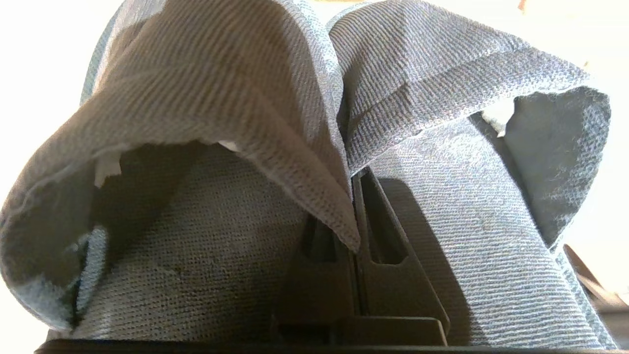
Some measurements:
[request] Please report the distance between the lens and point (31, 62).
[reply] Around 13.4in
